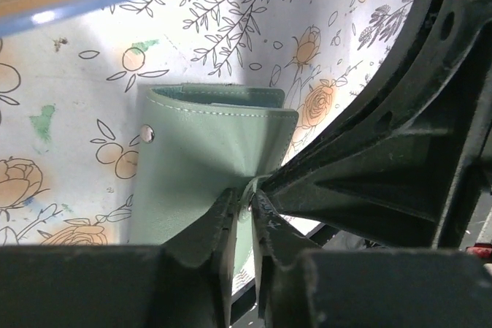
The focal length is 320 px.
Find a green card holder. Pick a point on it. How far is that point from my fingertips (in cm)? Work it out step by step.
Where the fingertips would meet: pixel (242, 195), depth ~ 14.9 cm
Green card holder: pixel (217, 131), depth ~ 13.0 cm
Forward = object depth - fingertip depth = 13.0 - 14.9 = -1.9 cm
Right of the fingertips ~ -1.0 cm
Down from the fingertips ~ -2.9 cm
Straight-line distance = sqrt(forward**2 + right**2 + down**2) = sqrt((-1.9)**2 + (-1.0)**2 + (-2.9)**2) = 3.6 cm
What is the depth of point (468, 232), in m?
0.10
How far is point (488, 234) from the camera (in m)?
0.11
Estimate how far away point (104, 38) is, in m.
0.10
